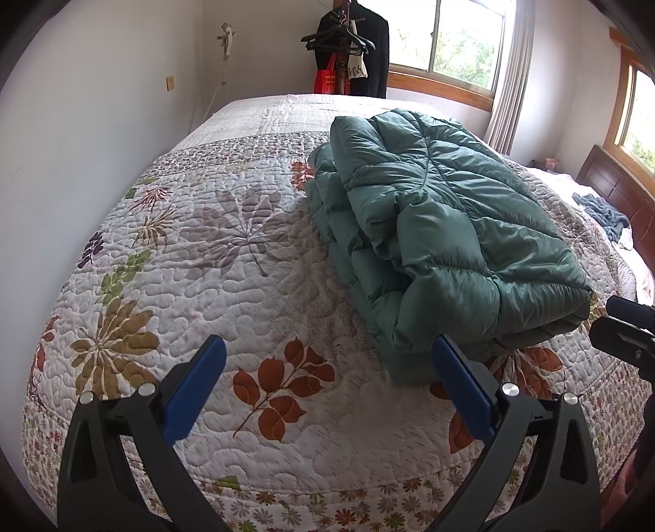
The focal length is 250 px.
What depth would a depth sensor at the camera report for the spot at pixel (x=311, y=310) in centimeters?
21.9
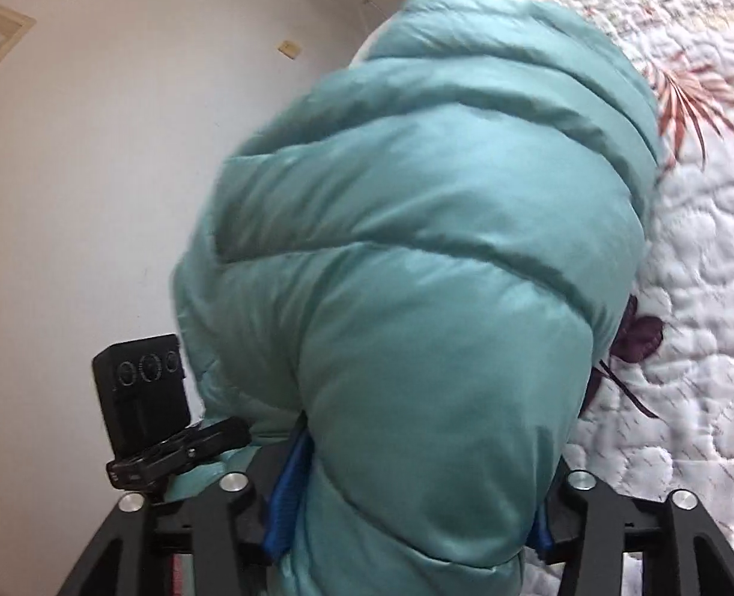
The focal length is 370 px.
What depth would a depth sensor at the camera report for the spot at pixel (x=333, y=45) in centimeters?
145.4
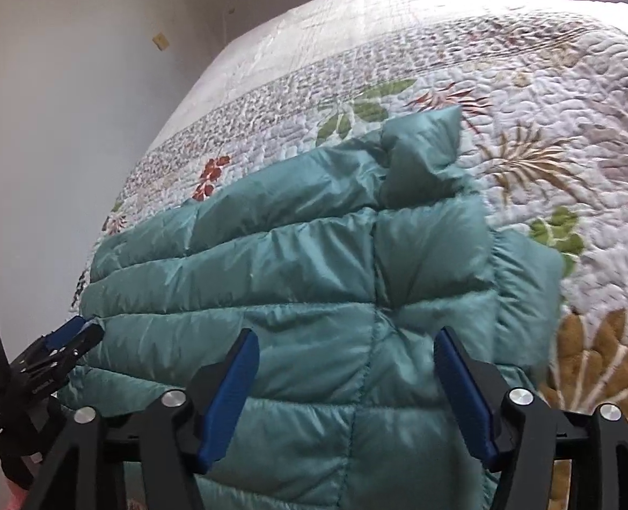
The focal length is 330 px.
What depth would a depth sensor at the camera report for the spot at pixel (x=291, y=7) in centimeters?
141.6
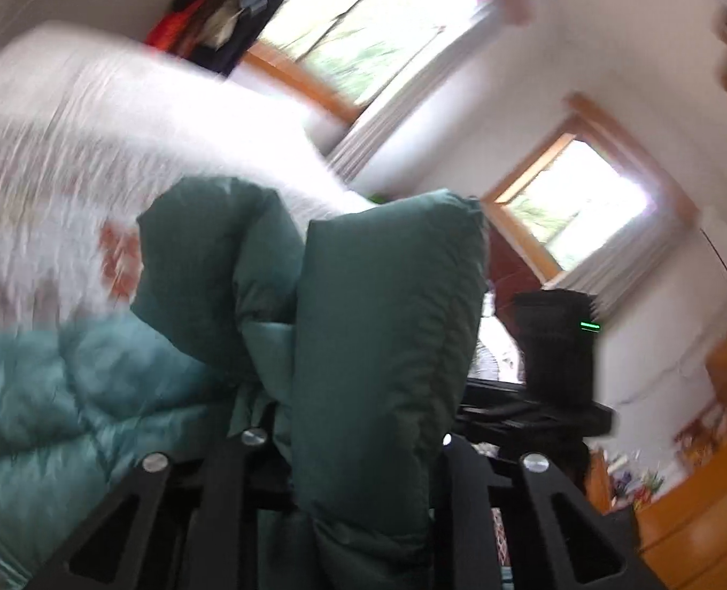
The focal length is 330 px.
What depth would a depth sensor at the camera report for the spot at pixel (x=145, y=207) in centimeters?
29.5
